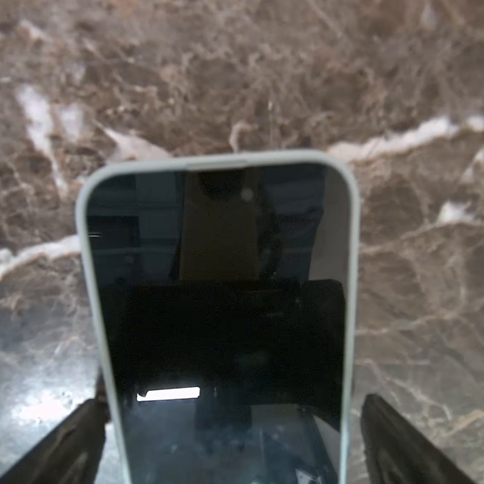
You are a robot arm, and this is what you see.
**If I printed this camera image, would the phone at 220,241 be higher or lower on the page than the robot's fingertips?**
higher

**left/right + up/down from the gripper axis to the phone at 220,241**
0.1 in left and 2.0 in up

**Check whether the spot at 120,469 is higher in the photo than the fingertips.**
no

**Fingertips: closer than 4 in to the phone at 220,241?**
yes

